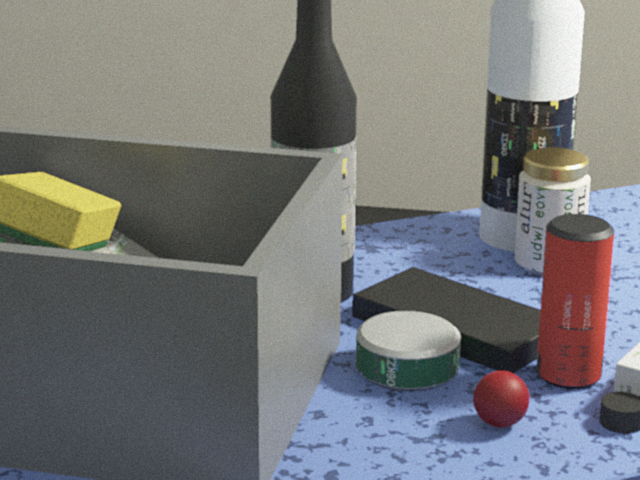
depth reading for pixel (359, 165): 3823 millimeters
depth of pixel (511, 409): 1107 millimeters
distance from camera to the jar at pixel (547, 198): 1369 millimeters
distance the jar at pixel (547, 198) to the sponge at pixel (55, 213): 499 millimeters
